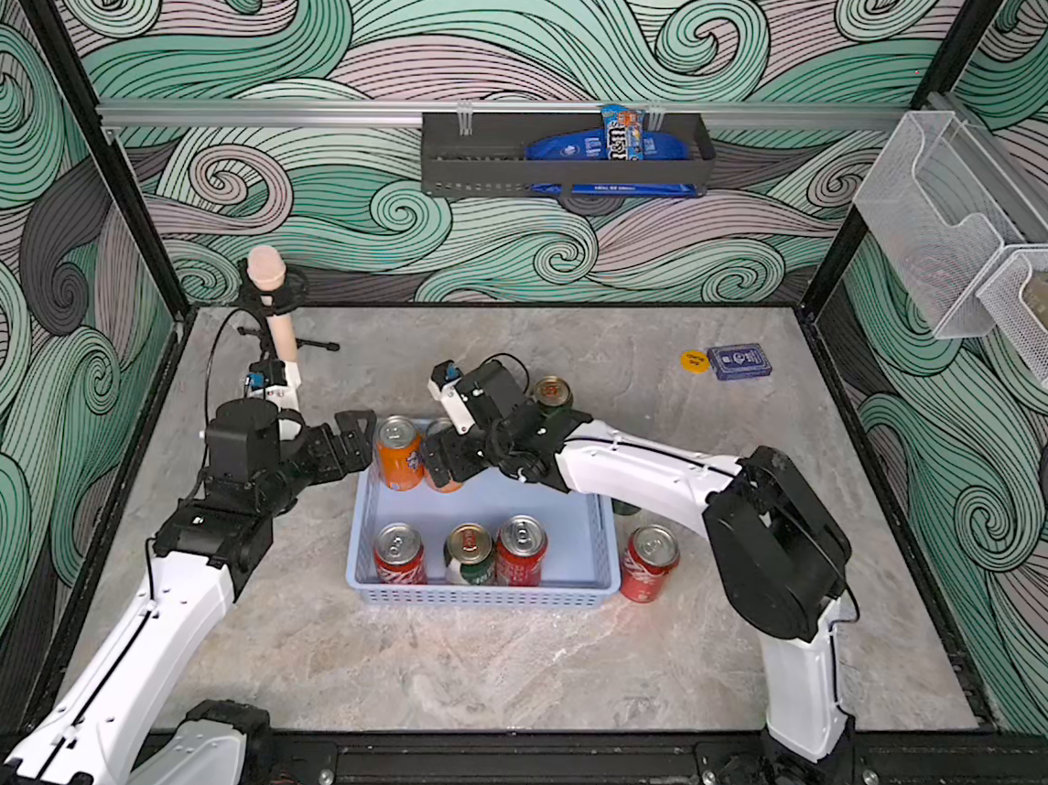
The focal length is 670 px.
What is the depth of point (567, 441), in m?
0.67
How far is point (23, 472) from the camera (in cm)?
84.5
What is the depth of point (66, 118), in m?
0.94
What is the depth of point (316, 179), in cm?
107.5
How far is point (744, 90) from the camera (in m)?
0.97
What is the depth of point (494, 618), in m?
0.87
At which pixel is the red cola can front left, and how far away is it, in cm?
(399, 549), 80.9 cm
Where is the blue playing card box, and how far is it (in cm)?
(746, 360), 113.3 cm
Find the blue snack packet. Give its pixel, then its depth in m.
(624, 134), 0.919 m
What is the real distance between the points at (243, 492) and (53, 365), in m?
0.48
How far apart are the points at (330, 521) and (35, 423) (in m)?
0.41
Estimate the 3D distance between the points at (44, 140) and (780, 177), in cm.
109.2
